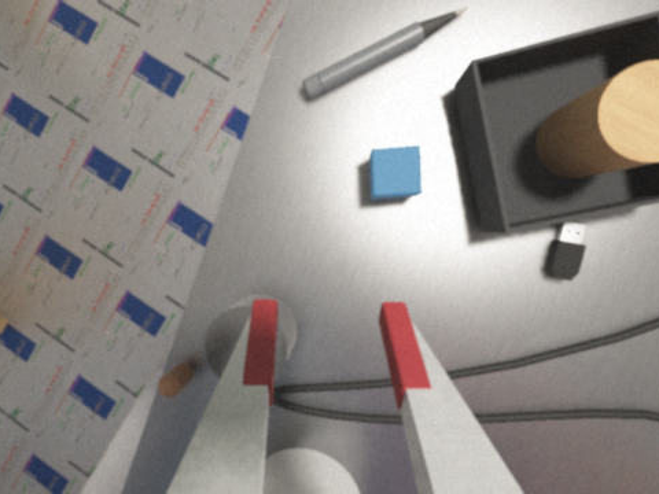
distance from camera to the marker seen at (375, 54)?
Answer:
25.3 cm, roughly.
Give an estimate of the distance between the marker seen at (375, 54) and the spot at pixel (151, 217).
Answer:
Estimated: 104.1 cm.
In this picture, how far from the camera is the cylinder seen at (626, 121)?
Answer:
19.7 cm from the camera.
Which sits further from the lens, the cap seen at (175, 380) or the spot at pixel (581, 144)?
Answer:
The cap seen at (175, 380), I'd say.
